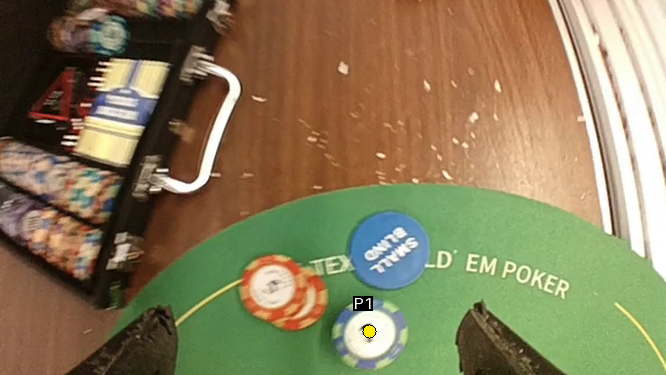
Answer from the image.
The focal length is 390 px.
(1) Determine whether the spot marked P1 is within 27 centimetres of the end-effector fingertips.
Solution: Yes
